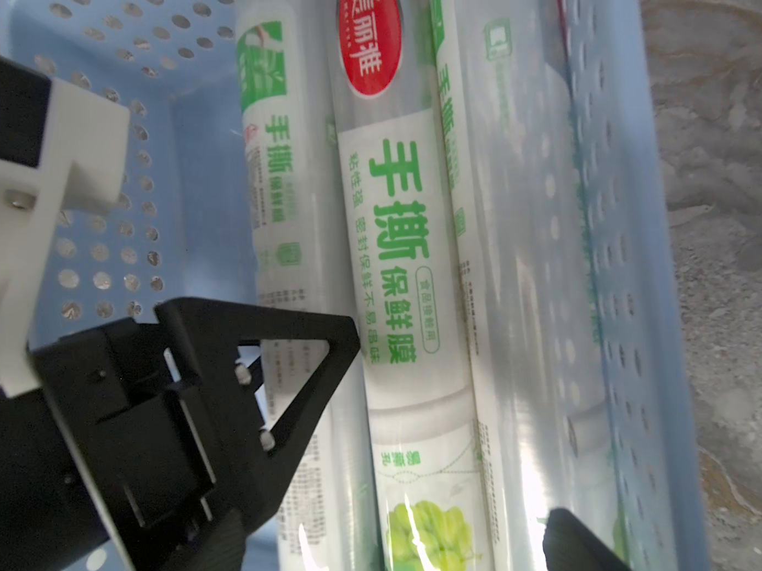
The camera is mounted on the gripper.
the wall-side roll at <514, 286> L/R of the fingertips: Right.
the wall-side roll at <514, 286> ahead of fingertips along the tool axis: 0.064m.
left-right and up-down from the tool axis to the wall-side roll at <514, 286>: Right by 0.041m; up by 0.039m.
